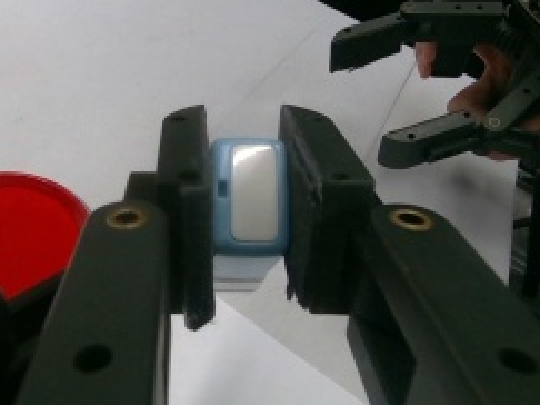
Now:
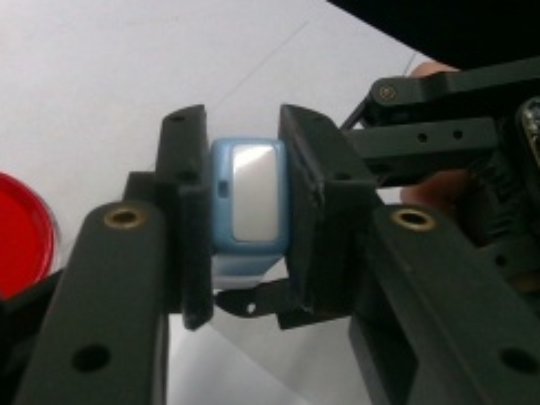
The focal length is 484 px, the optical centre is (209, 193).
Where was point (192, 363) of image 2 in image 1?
[222, 342]
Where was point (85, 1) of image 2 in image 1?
[108, 20]
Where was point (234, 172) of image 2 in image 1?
moved
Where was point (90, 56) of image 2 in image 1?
[115, 71]
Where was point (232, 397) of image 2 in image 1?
[259, 370]
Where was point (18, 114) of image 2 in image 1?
[56, 127]
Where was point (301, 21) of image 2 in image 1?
[308, 29]
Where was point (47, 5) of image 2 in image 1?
[74, 26]
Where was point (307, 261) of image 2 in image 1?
on the gripper
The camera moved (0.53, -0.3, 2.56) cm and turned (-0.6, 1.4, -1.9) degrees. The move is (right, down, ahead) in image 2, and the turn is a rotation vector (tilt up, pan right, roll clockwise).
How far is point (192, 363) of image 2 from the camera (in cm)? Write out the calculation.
Same point in image 1: (222, 342)
Lens distortion: small
With the camera's turn undone = (222, 342) rotated by (0.6, -1.4, 1.9) degrees = (205, 337)
Shift in y = 337 - 363 = -26 px
Pixels from centre = 337 - 193 = 144 px
Depth = (focal length * move down - pixels from centre * move ahead) / shift = (484 * (-0.3) - 144 * 2.56) / (-26) = (-145.2 - 368.64) / (-26) = -513.84 / (-26) = 19.8 cm
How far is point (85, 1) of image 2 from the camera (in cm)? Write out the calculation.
Same point in image 1: (108, 20)
Lens distortion: small
With the camera's turn undone = (108, 20) rotated by (0.6, -1.4, 1.9) degrees = (101, 10)
Shift in x = 101 - 85 = 16 px
Pixels from centre = 101 - 209 = -108 px
Depth = (focal length * move right - pixels from centre * move ahead) / shift = (484 * 0.53 - (-108) * 2.56) / 16 = (256.52 - (-276.48)) / 16 = 533 / 16 = 33.3 cm
